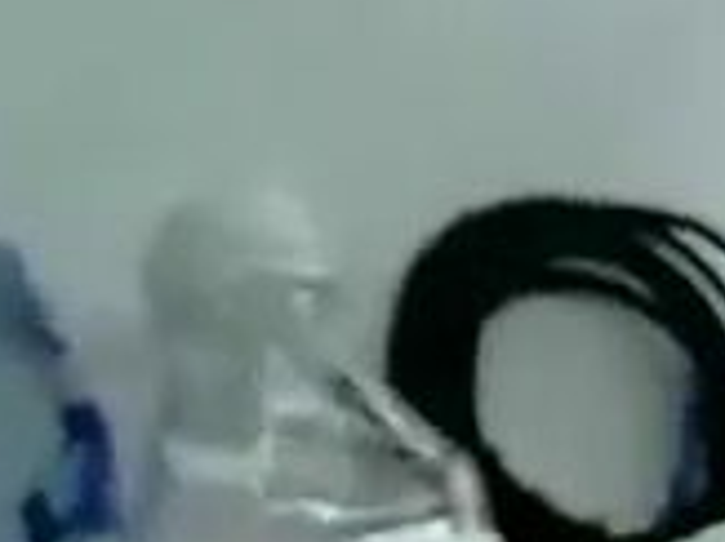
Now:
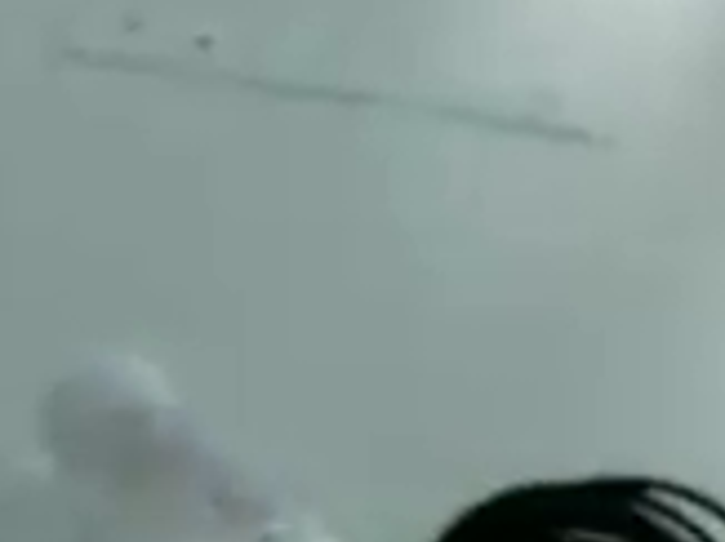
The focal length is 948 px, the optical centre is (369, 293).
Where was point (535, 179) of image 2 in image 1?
out of view
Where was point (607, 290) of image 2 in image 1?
[697, 9]
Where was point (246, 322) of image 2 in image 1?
out of view
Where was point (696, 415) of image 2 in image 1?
out of view
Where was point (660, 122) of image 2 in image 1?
out of view
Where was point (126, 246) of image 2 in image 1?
out of view
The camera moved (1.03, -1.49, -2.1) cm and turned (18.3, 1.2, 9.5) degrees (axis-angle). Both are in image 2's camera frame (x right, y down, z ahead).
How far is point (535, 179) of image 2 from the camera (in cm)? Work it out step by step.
Same point in image 1: out of view, so can't triangulate
Depth: about 42.7 cm
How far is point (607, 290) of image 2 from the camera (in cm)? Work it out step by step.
Same point in image 1: (697, 9)
Lens distortion: too large to triangulate
Depth: about 37.9 cm
